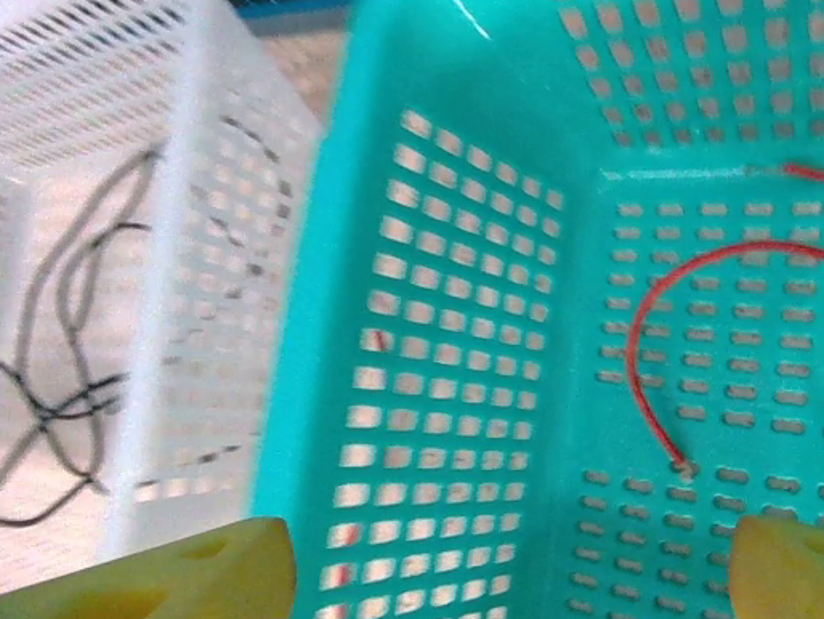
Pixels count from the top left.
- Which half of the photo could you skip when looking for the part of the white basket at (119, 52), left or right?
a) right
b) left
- a
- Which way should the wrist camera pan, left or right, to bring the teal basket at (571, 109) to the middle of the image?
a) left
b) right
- b
